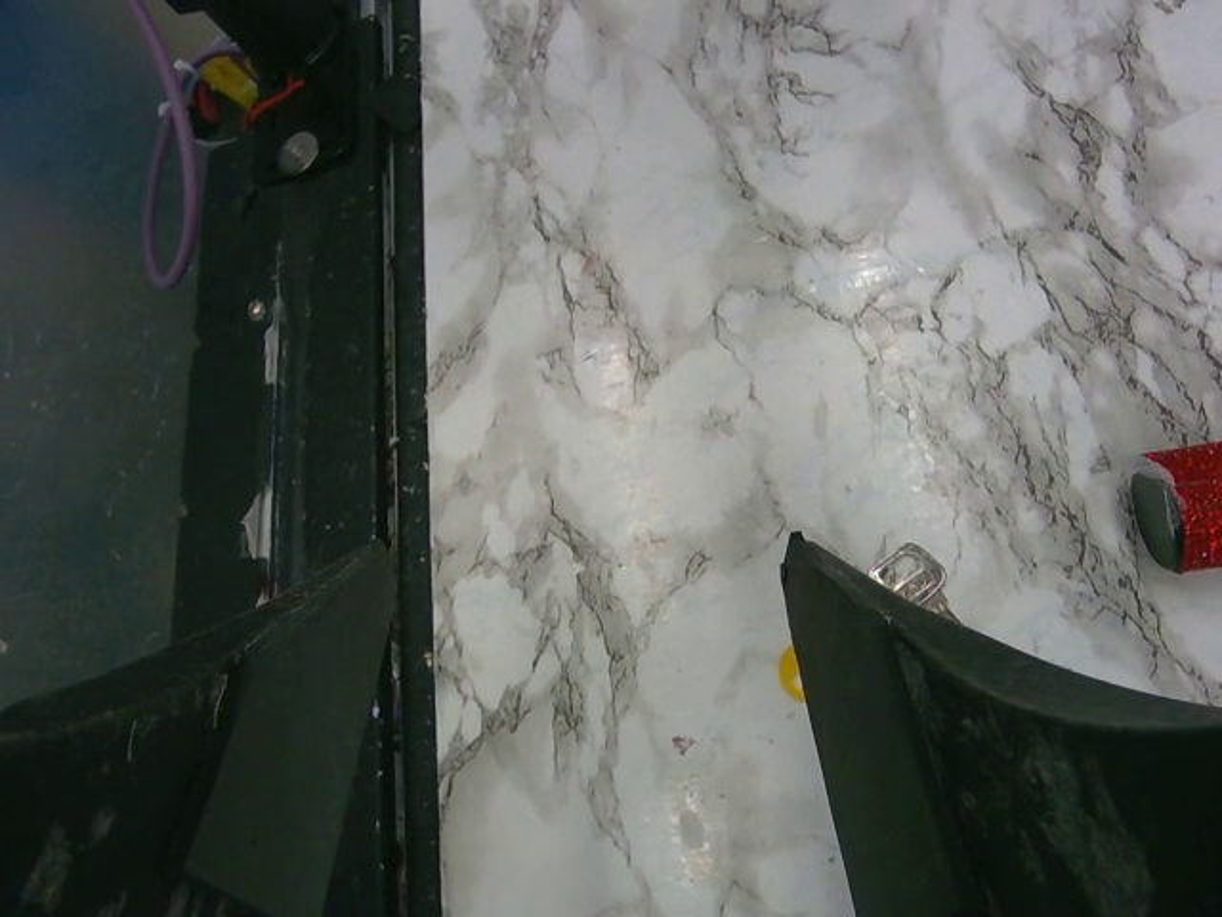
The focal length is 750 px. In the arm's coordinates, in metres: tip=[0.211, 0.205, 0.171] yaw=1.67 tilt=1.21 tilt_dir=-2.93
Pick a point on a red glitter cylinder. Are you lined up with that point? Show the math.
Red glitter cylinder: pixel (1177, 482)
Where the gripper would land if lowered straight down: (725, 635)
Error right in the picture ≈ 0.147 m
Error up in the picture ≈ 0.035 m
Picture right, in the arm's axes = (cos(yaw), sin(yaw)) = (cos(1.67), sin(1.67)) = (-0.099, 0.995)
Picture up, in the arm's axes = (-sin(yaw), cos(yaw)) = (-0.995, -0.099)
Move = error right × picture right + error up × picture up = 0.147 × (-0.099, 0.995) + 0.035 × (-0.995, -0.099) = (-0.049, 0.143) m
Target = tip + move = (0.211, 0.205) + (-0.049, 0.143) = (0.162, 0.348) m
Length of the move = √((-0.049)² + 0.143²) = 0.151 m
Lined up (within 0.02 m)? 0.151 ≥ 0.02, so no
